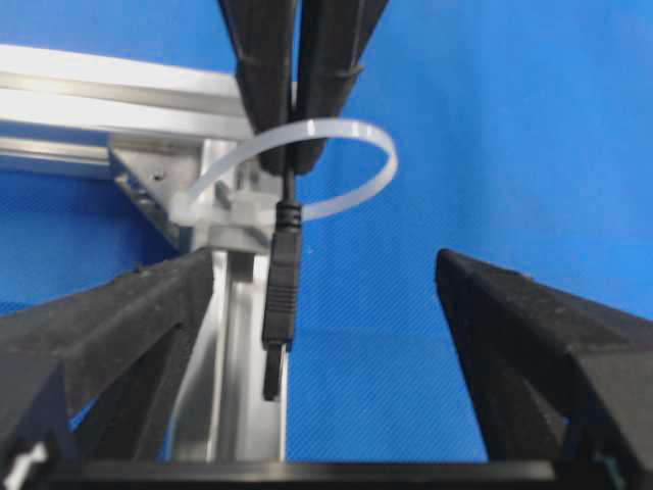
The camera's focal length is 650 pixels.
Input: What is the depth value of the spot at <258, 431>?
Options: 4.1 cm | 16.6 cm | 8.2 cm | 33.6 cm
Output: 16.6 cm
Input: Camera distance of the spot at <246, 237>?
Options: 18.4 cm | 35.9 cm
Output: 18.4 cm
Input: How far off is the spot at <613, 277> from whoever took this picture?
Options: 42.9 cm | 77.6 cm | 23.7 cm
Output: 23.7 cm
Input: What's the range from the camera to the spot at <184, 285>?
Options: 13.1 cm | 27.8 cm
Output: 13.1 cm
Input: I'm trying to figure out if the spot at <432, 131> or the spot at <206, 127> is closer to the camera. Which?
Options: the spot at <206, 127> | the spot at <432, 131>
Output: the spot at <206, 127>
Input: Report the point-to-point distance between the spot at <613, 277> and the spot at <206, 127>.
Options: 53.5 cm | 28.8 cm | 15.5 cm | 8.3 cm
Output: 15.5 cm
